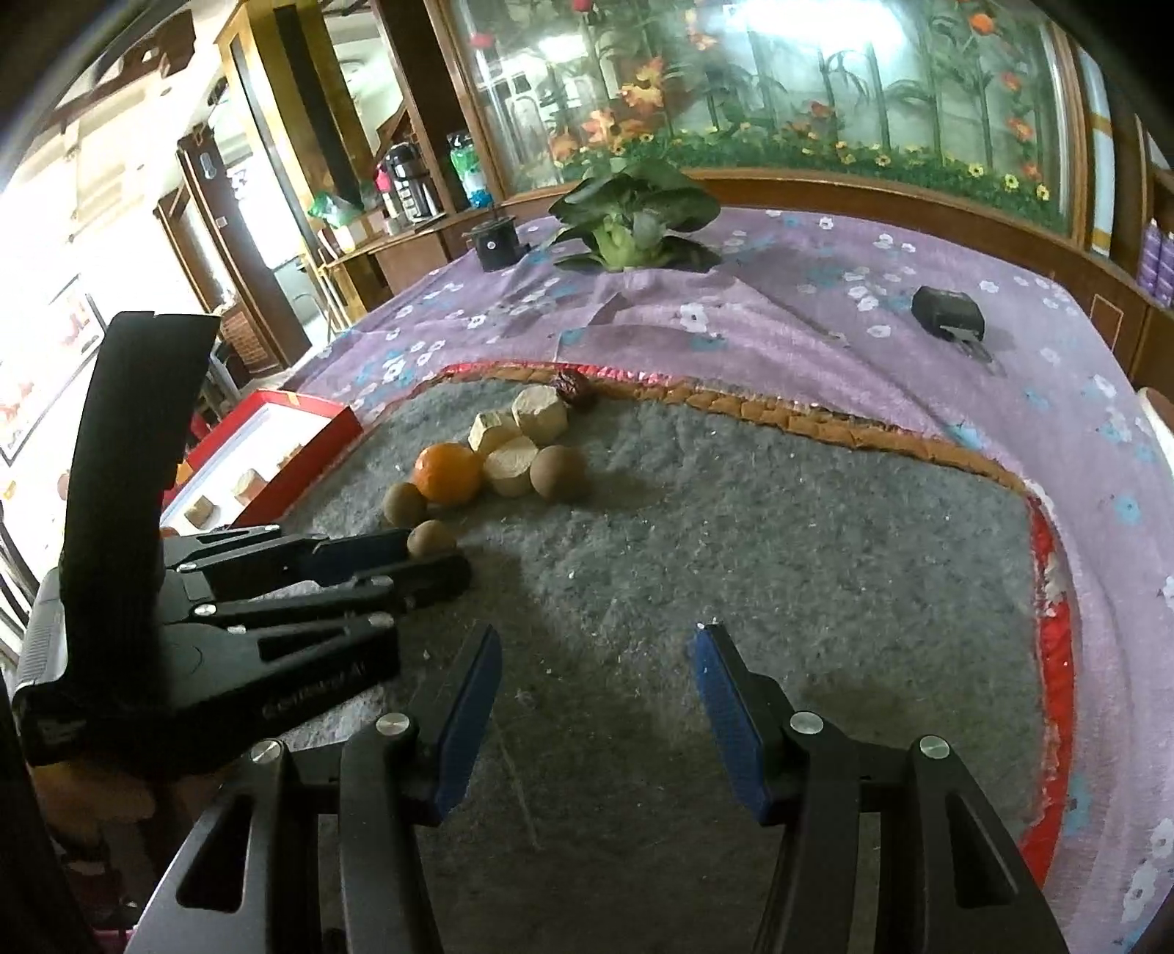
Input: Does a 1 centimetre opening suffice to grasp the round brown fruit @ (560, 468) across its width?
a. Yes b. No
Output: b.
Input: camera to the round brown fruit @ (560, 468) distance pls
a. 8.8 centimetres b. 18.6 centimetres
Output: b.
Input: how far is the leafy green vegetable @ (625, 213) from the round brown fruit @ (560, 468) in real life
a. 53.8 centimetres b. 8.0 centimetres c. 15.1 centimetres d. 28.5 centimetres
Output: d.
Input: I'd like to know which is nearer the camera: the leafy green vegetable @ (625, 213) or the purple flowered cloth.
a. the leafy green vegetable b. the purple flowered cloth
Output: b.
